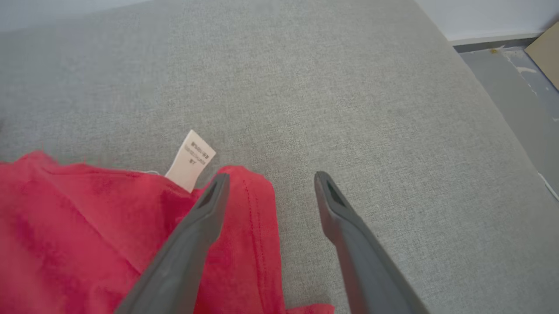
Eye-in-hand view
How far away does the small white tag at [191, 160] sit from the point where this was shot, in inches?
Maybe 7 inches.
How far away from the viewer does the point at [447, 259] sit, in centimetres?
I'd say 16 centimetres.
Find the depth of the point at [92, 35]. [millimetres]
Looks like 218 millimetres.
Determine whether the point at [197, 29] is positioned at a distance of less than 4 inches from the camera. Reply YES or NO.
NO
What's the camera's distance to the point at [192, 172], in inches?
About 6 inches from the camera.
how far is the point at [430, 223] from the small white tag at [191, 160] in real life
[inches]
That's roughly 8 inches.
